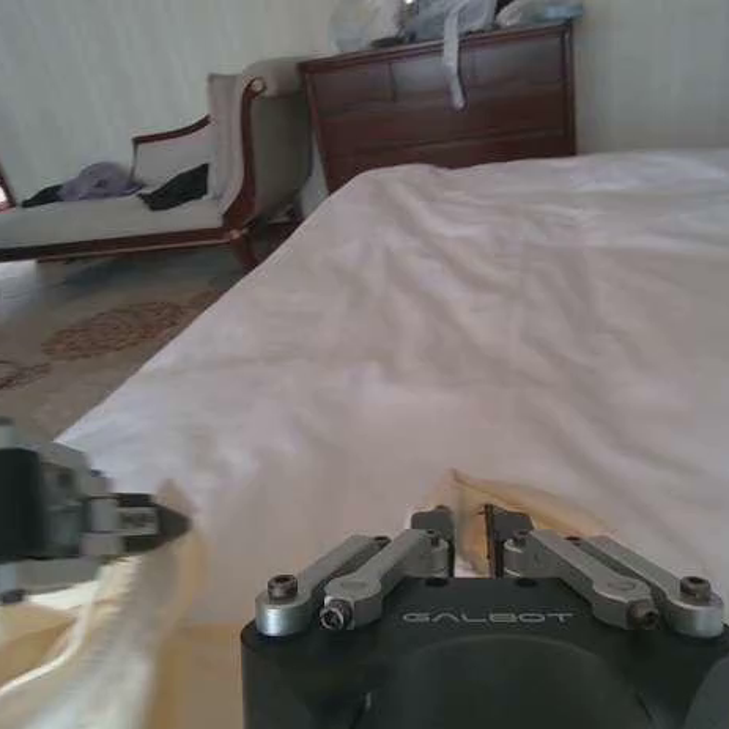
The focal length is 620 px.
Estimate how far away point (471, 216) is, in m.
1.004
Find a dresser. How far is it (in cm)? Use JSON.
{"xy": [383, 111], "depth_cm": 269.9}
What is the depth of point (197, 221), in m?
2.782
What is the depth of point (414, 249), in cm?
89.8
